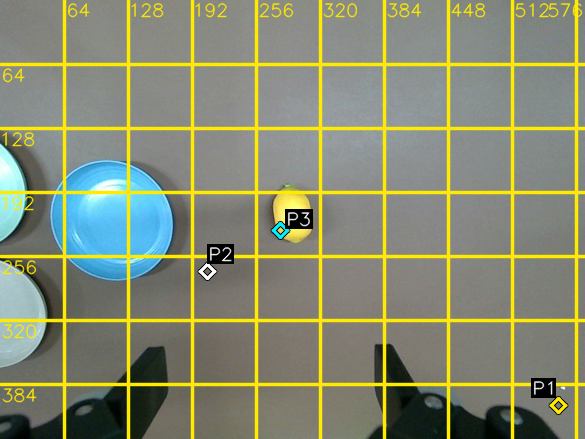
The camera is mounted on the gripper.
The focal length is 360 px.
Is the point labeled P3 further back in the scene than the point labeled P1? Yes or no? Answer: no
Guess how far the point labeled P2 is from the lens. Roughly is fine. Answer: approx. 613 mm
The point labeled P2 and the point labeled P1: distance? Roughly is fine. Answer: approx. 695 mm
